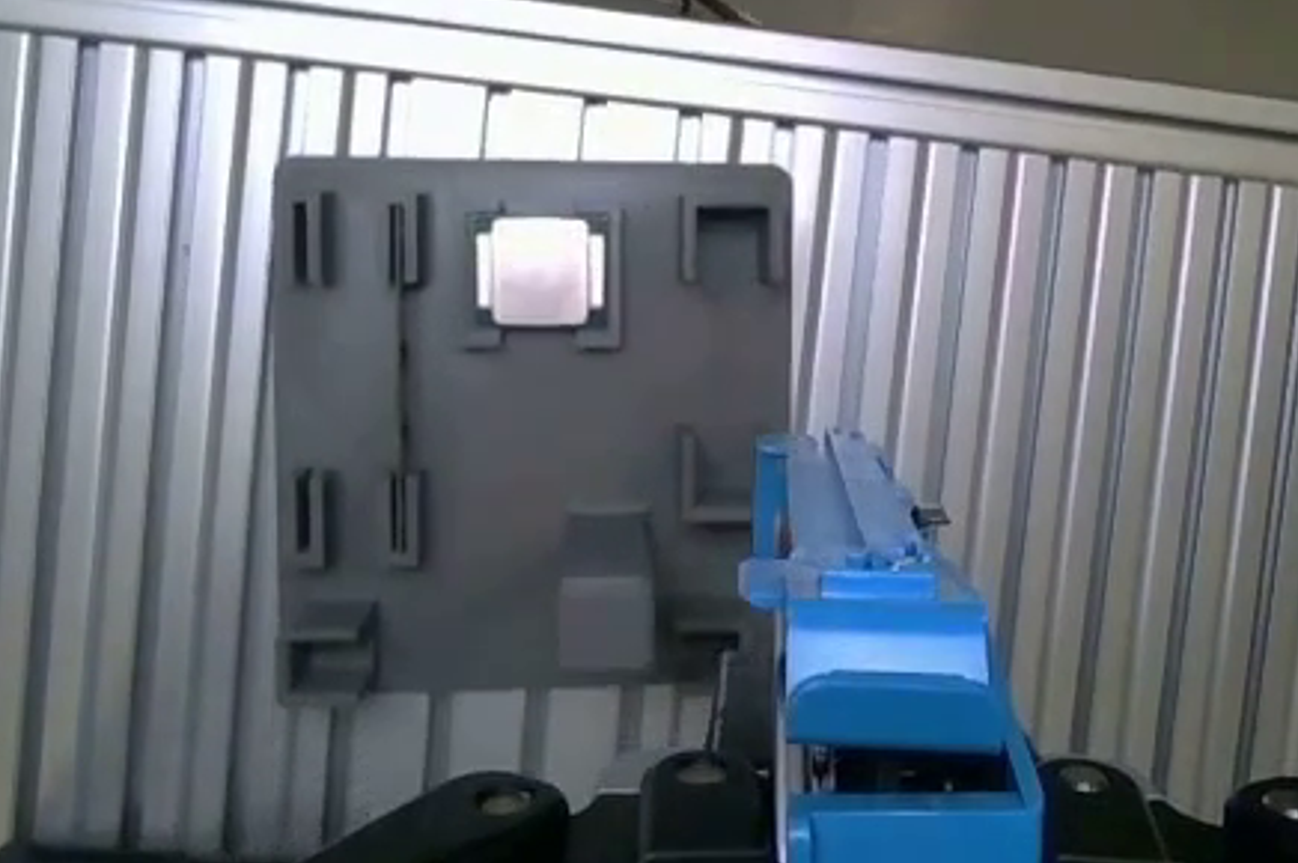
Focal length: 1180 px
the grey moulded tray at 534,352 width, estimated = 8 in
